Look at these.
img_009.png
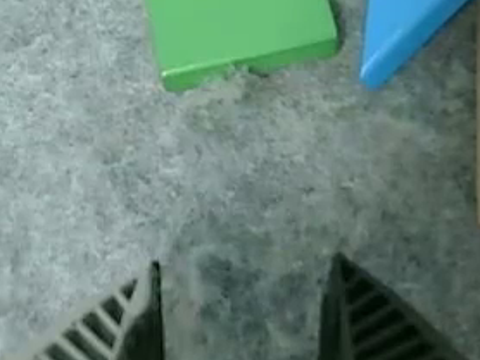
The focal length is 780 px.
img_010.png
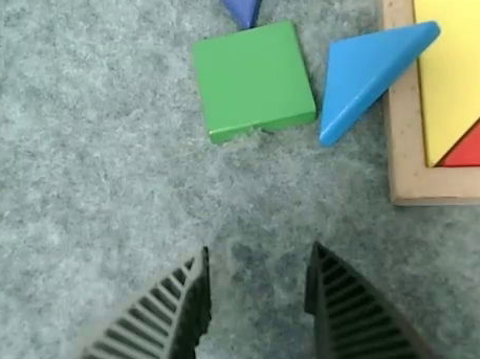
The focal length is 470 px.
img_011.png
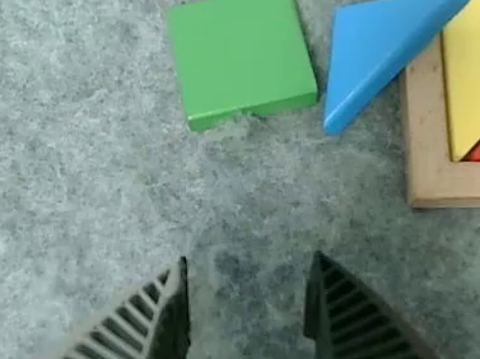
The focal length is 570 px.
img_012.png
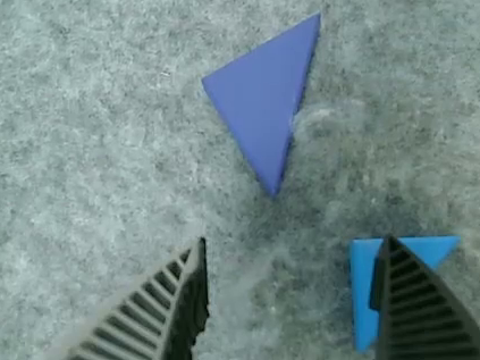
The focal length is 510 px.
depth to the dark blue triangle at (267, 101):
17.3 centimetres
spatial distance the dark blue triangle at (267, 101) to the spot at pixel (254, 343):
8.0 centimetres
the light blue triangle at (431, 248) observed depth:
15.7 centimetres
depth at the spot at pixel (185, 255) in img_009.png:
15.4 centimetres
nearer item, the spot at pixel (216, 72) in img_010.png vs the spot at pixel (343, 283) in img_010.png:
The spot at pixel (343, 283) in img_010.png
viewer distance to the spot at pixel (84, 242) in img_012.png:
17.6 centimetres
